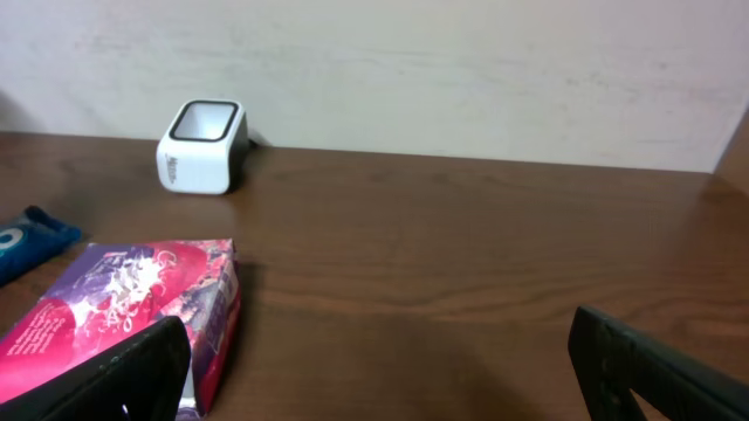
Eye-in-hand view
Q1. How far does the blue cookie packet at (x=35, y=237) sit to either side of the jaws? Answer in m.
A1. Best guess: 0.311 m to the left.

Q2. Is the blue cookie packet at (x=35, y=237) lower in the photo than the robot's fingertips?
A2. No.

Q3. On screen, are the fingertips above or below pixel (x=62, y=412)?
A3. In the image, the fingertips are above pixel (x=62, y=412).

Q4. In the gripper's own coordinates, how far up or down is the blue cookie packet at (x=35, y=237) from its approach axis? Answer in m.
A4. You'd move 0.097 m down.

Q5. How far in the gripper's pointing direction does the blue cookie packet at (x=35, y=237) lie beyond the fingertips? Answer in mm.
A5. 230 mm forward.

